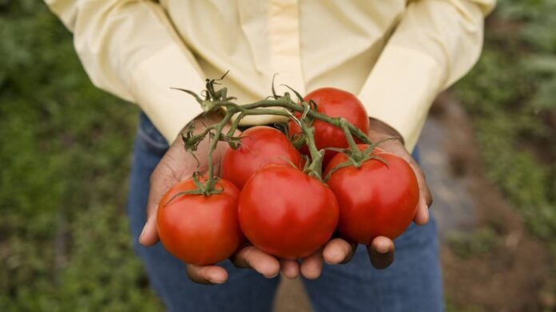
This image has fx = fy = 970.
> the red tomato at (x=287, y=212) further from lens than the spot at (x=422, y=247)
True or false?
False
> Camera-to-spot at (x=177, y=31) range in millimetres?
About 891 millimetres
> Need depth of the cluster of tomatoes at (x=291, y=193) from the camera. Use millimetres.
About 709 millimetres
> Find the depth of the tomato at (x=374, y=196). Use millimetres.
About 729 millimetres
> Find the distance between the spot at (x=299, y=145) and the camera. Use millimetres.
About 767 millimetres
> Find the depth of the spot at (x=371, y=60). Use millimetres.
About 895 millimetres
